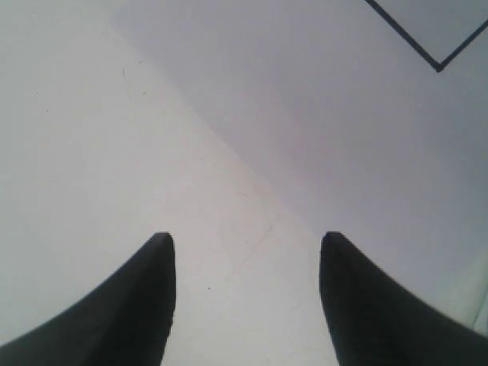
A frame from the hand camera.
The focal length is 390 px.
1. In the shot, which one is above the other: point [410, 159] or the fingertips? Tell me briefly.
Point [410, 159] appears above the fingertips in the shot.
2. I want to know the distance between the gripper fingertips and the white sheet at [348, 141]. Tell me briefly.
About 10.0 centimeters straight-line.
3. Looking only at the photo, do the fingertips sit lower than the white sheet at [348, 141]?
Yes.
